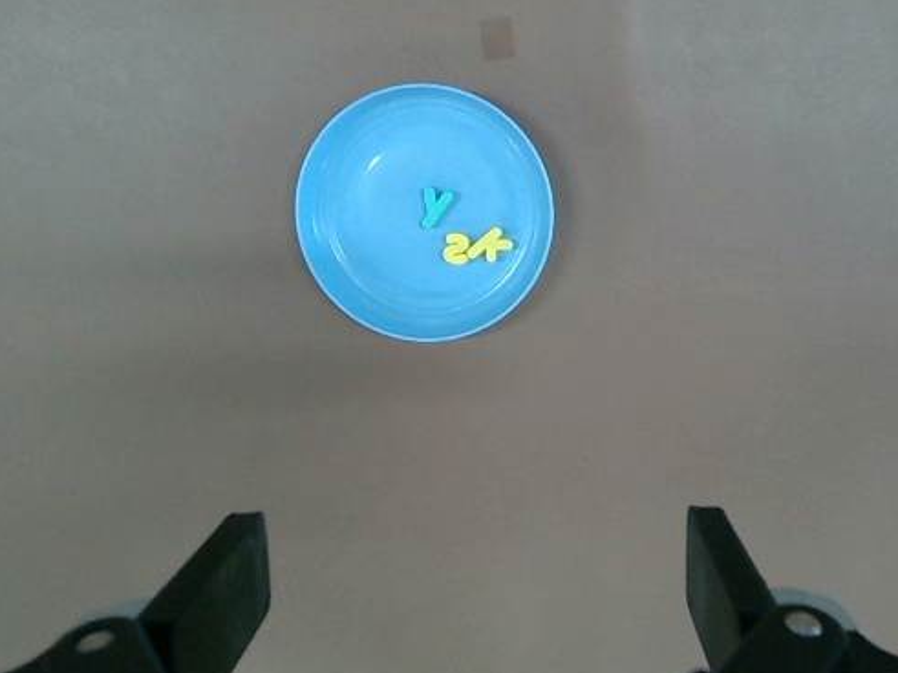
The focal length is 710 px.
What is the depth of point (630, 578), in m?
0.611
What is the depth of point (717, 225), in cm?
56.2
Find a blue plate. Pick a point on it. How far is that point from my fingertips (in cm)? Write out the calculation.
Where the fingertips would meet: at (480, 522), depth ≈ 16.4 cm
Blue plate: at (403, 141), depth ≈ 55.1 cm
Forward = object depth - fingertip depth = 55.1 - 16.4 = 38.7 cm
Right of the fingertips ≈ -8.4 cm
Down from the fingertips ≈ -15.0 cm
Distance = sqrt(forward^2 + right^2 + down^2) = sqrt(38.7^2 + (-8.4)^2 + (-15.0)^2) = 42.3 cm
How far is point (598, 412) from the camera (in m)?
0.588
